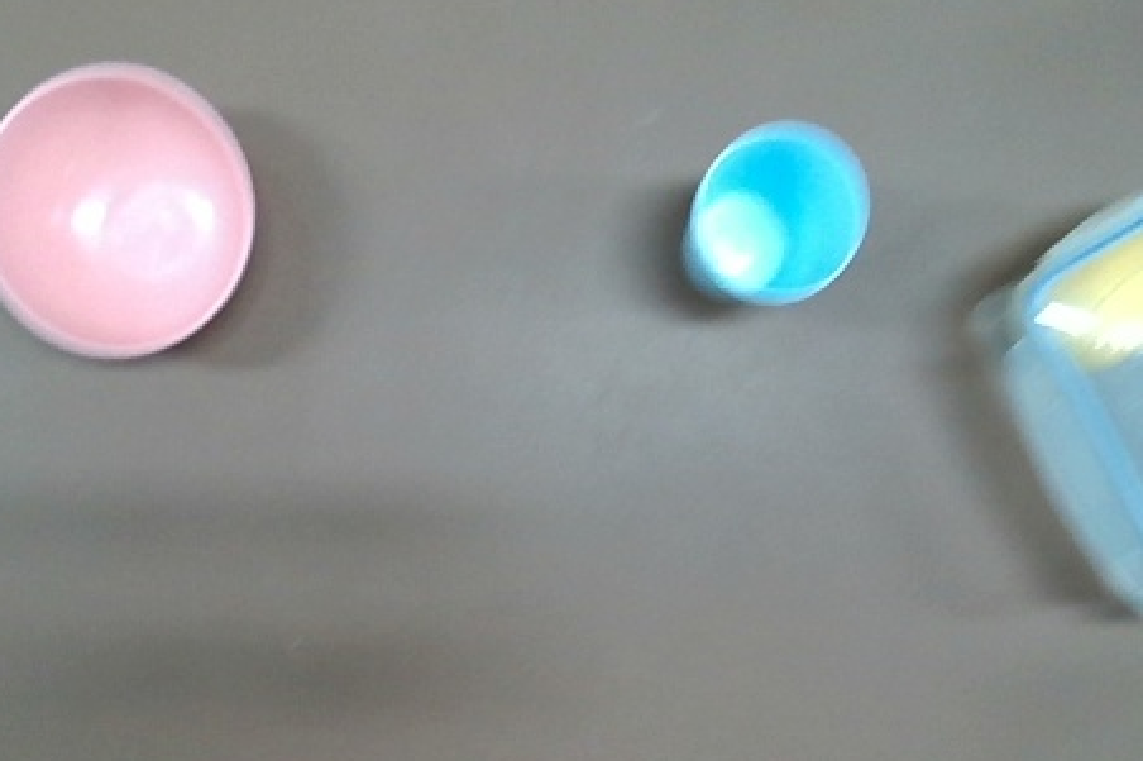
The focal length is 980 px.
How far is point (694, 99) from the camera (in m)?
0.511
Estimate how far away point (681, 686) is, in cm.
54.3
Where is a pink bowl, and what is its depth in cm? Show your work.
Location: (110, 185)
Edges: (113, 64), (113, 357)
Span in the image = 357 − 64 = 293 px
Actual span ≈ 13.7 cm
Distance from the camera = focal length × actual span / span in the image = 980 × 13.7 / 293 = 45.8 cm
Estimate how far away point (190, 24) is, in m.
0.506
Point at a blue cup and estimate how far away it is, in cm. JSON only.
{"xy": [785, 203], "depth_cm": 50.2}
